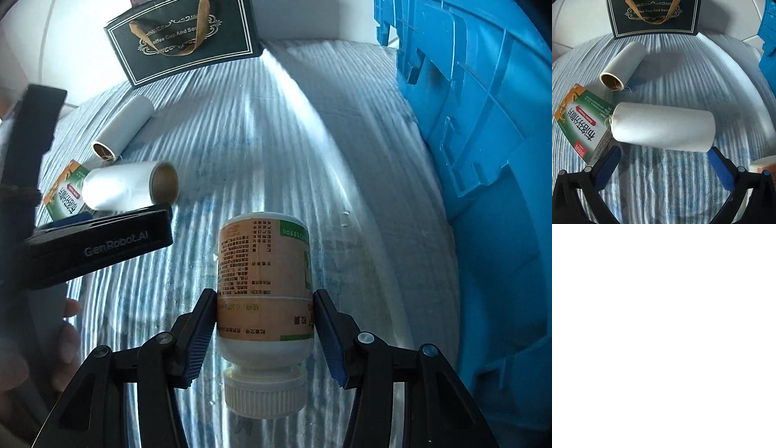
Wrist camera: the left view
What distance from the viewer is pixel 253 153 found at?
211 mm

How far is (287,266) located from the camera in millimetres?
99

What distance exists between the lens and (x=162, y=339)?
0.067m

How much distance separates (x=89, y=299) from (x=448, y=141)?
357mm

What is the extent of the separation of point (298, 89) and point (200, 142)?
125mm

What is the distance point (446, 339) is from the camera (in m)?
0.117

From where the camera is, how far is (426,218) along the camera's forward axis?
0.163 metres

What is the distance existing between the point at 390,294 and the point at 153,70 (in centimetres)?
52.3

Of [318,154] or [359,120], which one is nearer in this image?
[318,154]

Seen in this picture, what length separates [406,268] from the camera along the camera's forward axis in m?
0.146

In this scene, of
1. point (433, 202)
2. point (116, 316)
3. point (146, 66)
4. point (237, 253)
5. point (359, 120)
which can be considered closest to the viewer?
point (237, 253)

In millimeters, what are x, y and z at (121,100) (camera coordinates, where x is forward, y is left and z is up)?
(343, 321, 269)

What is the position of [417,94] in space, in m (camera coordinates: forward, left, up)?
(0.200, -0.170, 0.157)

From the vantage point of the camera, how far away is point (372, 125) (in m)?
0.221

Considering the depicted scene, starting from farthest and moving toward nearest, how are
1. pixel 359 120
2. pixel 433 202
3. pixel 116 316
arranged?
pixel 359 120 → pixel 433 202 → pixel 116 316

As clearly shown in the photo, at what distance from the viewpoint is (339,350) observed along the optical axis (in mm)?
69

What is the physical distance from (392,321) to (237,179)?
16.9 cm

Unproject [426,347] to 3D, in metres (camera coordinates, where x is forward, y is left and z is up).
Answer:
(0.061, -0.057, -0.045)

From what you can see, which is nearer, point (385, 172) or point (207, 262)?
point (207, 262)

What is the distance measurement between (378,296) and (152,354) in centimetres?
13.9

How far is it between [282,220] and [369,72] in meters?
0.351

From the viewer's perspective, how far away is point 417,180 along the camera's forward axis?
182 millimetres
